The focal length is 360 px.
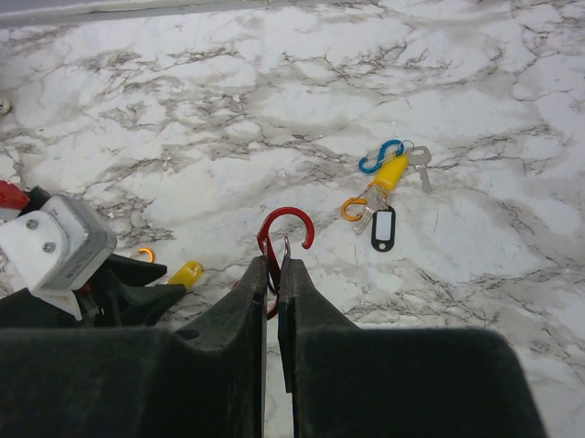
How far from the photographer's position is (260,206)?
0.390 meters

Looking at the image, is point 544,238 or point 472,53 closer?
point 544,238

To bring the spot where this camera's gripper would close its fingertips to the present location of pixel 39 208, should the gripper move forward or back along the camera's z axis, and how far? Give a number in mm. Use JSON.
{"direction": "forward", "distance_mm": 54}

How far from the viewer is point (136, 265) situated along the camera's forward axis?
0.322 metres

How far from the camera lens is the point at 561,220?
329 mm

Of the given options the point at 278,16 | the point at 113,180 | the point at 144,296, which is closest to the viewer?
the point at 144,296

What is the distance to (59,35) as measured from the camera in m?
0.542

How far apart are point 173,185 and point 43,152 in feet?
0.674

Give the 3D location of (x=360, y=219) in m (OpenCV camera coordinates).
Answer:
(0.067, -0.001, 0.364)

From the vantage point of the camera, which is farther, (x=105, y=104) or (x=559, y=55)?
(x=105, y=104)

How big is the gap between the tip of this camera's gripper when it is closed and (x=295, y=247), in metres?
0.220

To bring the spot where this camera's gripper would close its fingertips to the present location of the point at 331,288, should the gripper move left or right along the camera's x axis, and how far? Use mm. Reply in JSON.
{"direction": "right", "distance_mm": 43}

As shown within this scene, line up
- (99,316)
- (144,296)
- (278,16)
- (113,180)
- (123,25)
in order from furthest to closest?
(123,25), (278,16), (113,180), (144,296), (99,316)

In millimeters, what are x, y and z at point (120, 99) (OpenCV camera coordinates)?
(-232, -162, 477)

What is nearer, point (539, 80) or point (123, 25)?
point (539, 80)

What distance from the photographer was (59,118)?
1.598ft

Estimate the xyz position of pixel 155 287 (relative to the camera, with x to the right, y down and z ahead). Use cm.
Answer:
(-12.1, 5.9, 31.3)

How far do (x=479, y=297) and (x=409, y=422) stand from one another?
336 mm

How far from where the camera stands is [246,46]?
0.465 m

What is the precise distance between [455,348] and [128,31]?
0.618 m

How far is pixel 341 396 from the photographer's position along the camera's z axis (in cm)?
3.1

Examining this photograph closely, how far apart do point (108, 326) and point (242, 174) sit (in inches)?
8.28

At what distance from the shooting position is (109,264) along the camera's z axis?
293 millimetres

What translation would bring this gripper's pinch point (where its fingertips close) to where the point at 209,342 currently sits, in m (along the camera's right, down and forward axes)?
(-0.009, 0.004, -0.082)

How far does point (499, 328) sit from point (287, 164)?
25.9cm

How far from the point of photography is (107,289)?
24.0cm

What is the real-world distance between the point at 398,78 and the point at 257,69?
0.173 m
